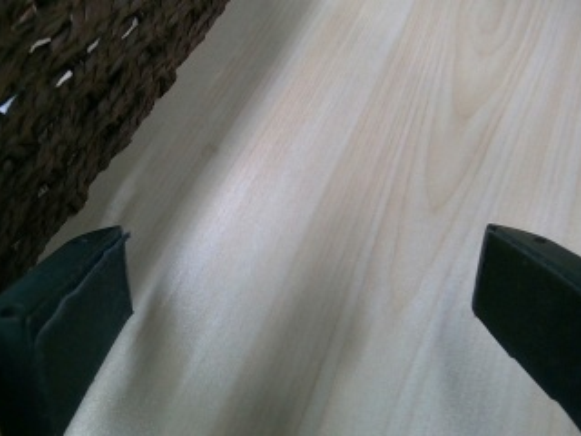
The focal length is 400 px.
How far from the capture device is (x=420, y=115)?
158 mm

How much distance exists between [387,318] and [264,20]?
125mm

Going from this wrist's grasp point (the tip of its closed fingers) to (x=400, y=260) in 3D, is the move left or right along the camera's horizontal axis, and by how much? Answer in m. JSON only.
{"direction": "right", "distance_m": 0.035}

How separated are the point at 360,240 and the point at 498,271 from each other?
0.166ft

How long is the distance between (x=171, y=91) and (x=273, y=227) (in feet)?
0.208

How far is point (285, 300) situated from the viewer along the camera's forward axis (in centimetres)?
12.4

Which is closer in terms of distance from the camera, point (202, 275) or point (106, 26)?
point (106, 26)

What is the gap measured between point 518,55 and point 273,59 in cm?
11.0

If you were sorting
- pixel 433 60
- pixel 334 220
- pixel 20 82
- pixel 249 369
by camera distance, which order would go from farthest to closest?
pixel 433 60
pixel 334 220
pixel 249 369
pixel 20 82

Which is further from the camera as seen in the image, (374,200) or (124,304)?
(374,200)

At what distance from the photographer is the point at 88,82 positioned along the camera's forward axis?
10.1 cm

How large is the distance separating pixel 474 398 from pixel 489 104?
0.371ft

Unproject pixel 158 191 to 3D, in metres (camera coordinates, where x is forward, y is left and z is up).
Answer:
(0.128, 0.044, 0.009)

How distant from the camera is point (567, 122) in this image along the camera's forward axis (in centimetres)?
17.0

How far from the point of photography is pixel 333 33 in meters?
0.165

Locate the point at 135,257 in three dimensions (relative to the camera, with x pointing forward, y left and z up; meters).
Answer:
(0.120, 0.048, -0.012)

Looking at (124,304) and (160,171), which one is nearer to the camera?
(124,304)

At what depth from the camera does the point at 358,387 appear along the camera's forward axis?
0.119 meters

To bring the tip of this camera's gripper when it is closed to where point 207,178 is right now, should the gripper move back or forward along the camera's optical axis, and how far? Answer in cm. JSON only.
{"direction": "forward", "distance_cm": 1.9}

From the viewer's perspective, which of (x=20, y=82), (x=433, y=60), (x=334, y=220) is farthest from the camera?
(x=433, y=60)

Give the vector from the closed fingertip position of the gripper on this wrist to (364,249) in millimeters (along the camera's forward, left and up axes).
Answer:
(20, -23, -3)

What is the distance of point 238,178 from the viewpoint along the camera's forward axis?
13.5 centimetres

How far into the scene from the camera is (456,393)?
0.123 metres

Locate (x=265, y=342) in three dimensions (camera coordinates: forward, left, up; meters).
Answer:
(0.118, 0.008, -0.037)

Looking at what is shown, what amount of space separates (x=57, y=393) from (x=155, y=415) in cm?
5.3

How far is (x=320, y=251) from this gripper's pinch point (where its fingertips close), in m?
0.020

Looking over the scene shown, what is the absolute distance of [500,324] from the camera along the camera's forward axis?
0.090 m
